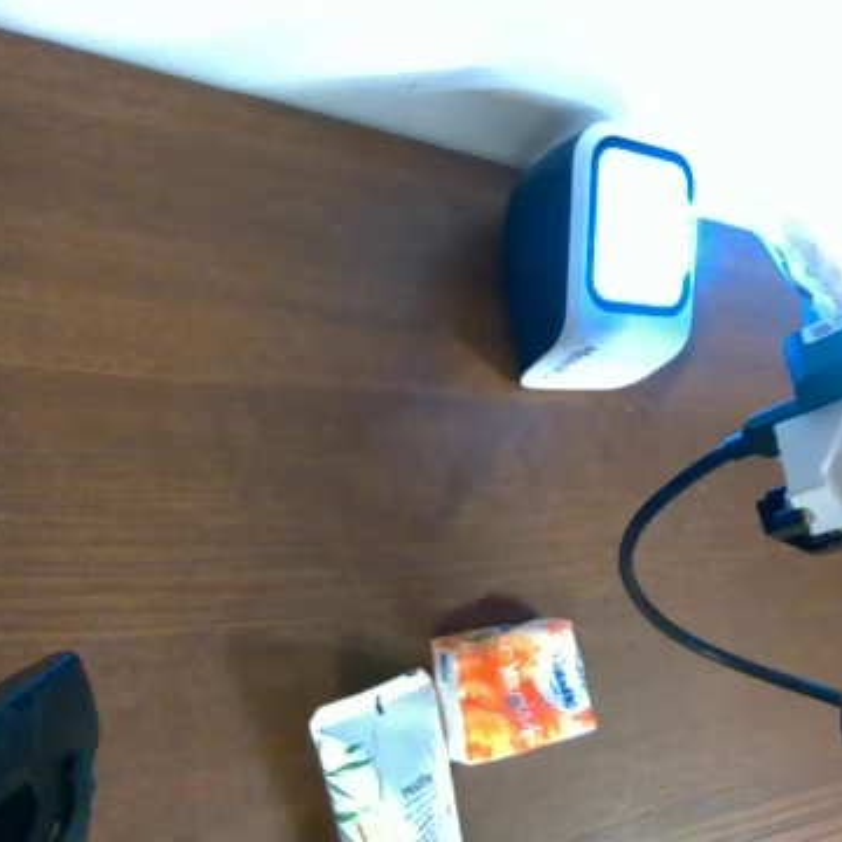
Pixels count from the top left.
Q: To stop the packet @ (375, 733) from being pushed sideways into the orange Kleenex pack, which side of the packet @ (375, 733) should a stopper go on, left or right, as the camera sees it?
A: Right
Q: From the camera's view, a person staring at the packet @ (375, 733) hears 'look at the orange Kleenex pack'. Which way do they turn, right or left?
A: Right
